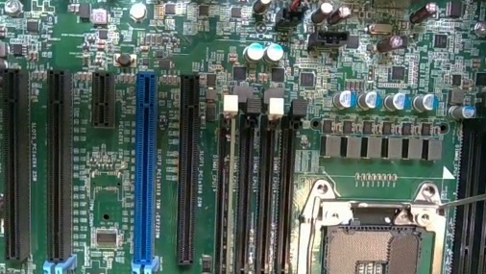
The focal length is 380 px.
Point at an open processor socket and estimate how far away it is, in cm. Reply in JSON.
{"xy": [373, 273], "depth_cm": 19.6}
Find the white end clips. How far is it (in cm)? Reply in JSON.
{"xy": [230, 104], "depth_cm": 17.1}
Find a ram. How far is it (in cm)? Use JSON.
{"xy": [228, 211], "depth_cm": 18.9}
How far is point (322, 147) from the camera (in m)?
0.190
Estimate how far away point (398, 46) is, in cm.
17.9
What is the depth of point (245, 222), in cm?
19.1
